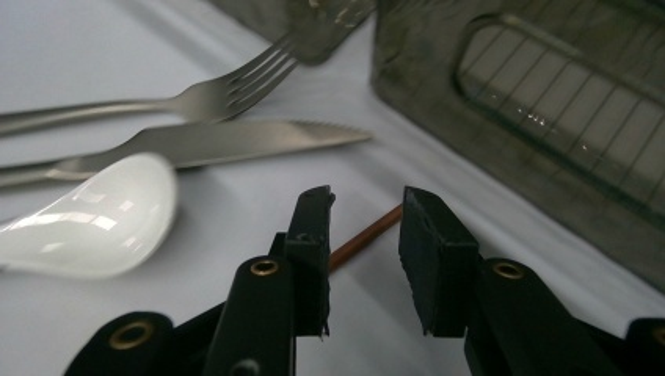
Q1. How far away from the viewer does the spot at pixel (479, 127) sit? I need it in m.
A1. I'd say 0.114 metres.

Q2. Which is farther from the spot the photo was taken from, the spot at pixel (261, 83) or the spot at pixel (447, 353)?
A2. The spot at pixel (261, 83) is the more distant one.

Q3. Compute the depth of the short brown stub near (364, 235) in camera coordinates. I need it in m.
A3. About 0.126 metres.

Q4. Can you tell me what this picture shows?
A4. Black gripper fingers reach over a white surface with a thin brown stick between them, near a fork, a knife, a white spoon and a greyish rack-like object.

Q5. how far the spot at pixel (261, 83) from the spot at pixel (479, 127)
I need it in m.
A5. Close to 0.090 metres.

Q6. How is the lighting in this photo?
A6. Dim, soft and greyish

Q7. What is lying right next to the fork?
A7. A knife with a serrated tip lies right next to the fork.

